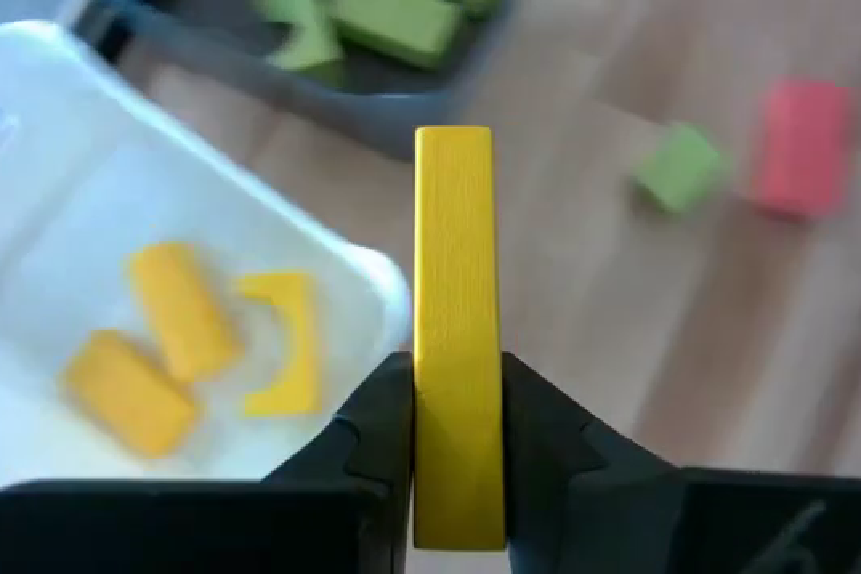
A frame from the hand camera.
how long is the thing, the red wedge block near (804, 167)
around 65 mm
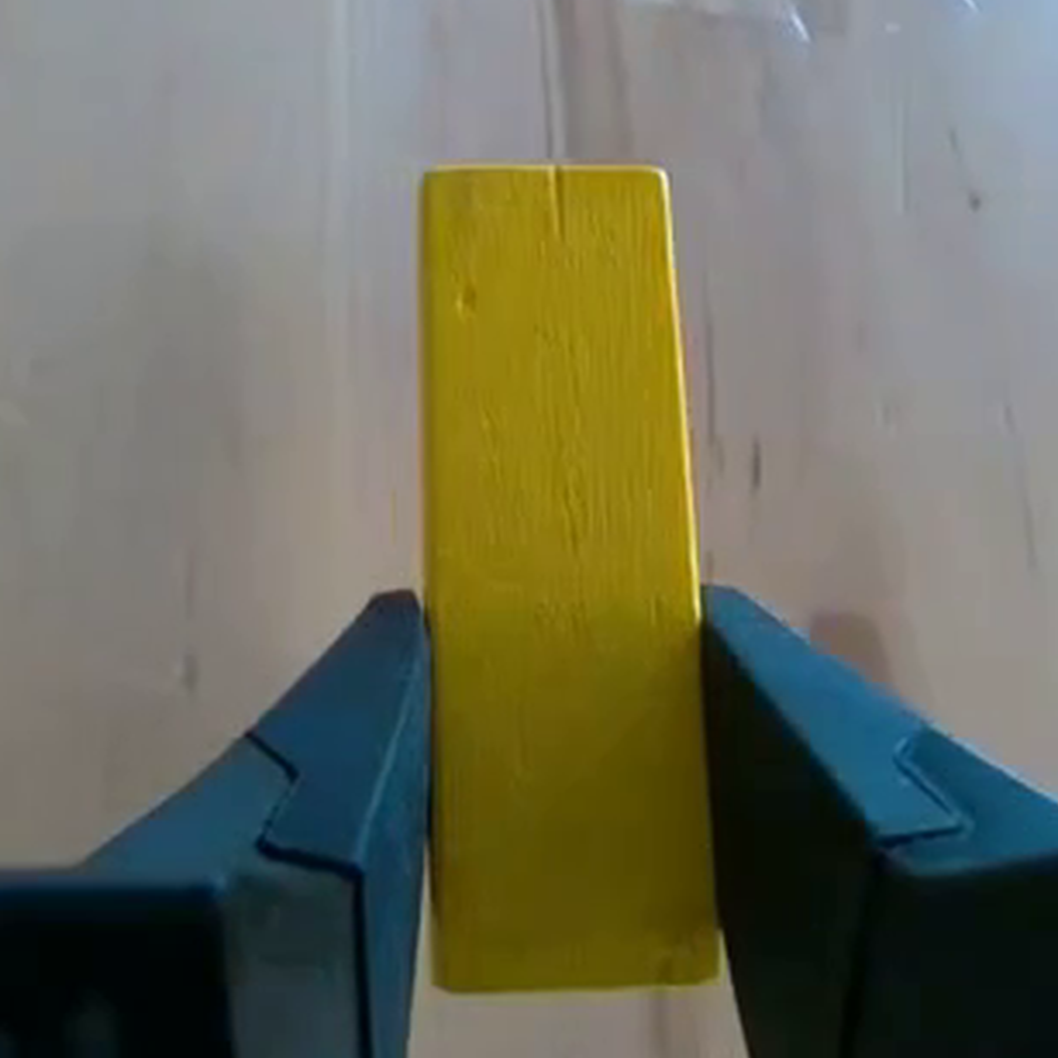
how long is the thing, the yellow block near (573, 880)
around 71 mm
